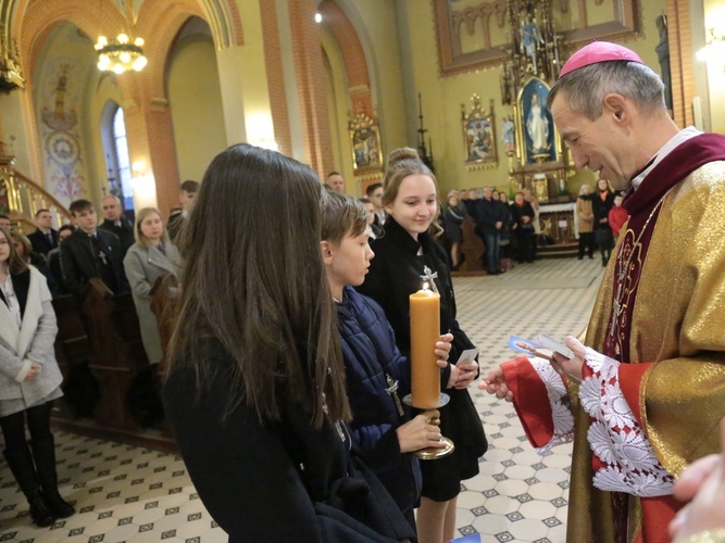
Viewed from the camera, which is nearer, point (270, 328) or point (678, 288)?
point (270, 328)

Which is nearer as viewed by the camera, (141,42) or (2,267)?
(2,267)

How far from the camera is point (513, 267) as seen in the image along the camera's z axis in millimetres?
12235

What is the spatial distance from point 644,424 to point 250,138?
9.12 meters

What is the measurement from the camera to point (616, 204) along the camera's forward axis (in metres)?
9.24

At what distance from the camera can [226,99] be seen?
9.64 meters

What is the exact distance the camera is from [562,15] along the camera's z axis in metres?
14.2

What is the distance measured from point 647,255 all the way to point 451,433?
1.12 m

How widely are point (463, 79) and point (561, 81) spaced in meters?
15.0

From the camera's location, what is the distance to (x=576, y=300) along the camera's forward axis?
763 centimetres

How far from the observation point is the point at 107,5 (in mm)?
11564

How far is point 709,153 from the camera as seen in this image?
1254 millimetres

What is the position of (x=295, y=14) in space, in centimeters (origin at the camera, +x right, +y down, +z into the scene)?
(-122, -466, 1021)

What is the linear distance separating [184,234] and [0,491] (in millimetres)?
3856

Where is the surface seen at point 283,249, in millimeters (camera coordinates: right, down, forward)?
(-141, -40, 1004)

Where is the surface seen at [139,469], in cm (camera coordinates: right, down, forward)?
(-158, 141, 403)

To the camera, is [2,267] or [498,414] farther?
[498,414]

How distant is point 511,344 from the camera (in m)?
1.49

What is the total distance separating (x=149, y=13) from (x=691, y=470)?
1351 cm

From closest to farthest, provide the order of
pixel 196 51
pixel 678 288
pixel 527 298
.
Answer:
pixel 678 288 < pixel 527 298 < pixel 196 51

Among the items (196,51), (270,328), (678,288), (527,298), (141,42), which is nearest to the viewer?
(270,328)

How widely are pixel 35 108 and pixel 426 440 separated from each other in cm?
1731

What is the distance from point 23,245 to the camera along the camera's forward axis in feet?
15.2
